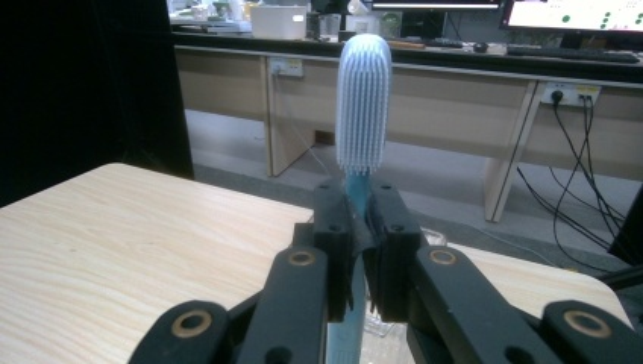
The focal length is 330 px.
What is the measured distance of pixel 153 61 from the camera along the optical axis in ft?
4.014

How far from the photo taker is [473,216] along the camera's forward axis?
5.290 ft

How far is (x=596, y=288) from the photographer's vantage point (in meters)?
0.368

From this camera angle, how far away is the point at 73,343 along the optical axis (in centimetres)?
29.7

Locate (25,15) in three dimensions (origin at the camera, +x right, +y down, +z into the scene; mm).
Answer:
(-926, -519, 1029)

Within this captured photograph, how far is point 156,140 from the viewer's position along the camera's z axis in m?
1.403

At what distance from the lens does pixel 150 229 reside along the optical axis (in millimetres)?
445

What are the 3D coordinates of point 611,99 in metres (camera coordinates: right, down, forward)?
(1.033, -0.293, 1.163)

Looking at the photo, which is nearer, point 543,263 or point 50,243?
point 50,243

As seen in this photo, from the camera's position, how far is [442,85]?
134.5cm

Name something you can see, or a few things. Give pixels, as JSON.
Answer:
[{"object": "light blue toothbrush", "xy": [363, 97]}]

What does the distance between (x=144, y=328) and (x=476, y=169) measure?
81.79 inches

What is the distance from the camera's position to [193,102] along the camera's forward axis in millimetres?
1829

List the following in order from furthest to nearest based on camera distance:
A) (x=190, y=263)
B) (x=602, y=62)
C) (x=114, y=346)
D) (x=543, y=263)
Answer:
(x=543, y=263), (x=602, y=62), (x=190, y=263), (x=114, y=346)

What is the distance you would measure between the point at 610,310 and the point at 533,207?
1.548 meters

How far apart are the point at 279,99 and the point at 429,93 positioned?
71.3 centimetres

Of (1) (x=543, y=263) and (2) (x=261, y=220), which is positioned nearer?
(2) (x=261, y=220)

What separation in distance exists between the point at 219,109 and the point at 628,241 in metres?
1.819
